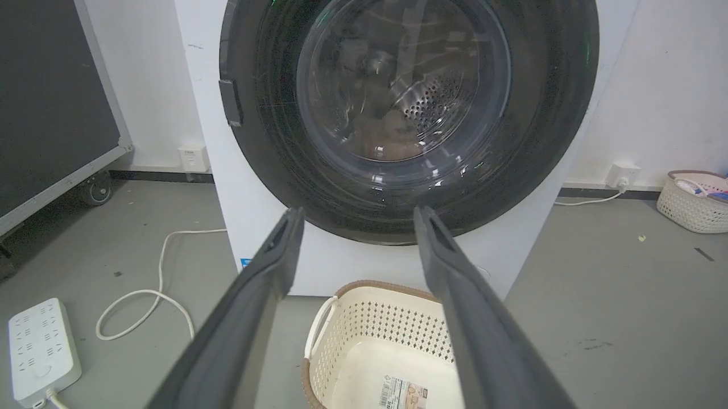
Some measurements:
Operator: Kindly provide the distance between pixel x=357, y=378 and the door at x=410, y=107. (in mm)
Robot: approx 504 mm
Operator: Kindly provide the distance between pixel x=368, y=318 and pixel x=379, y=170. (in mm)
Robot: approx 303 mm
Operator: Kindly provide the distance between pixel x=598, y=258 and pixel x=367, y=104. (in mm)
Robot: approx 879 mm
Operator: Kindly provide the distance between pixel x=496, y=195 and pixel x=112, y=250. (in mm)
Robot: approx 1025 mm
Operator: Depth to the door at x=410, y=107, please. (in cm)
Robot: It's about 45.5 cm away.
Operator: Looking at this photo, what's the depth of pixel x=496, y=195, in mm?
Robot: Maybe 440 mm.
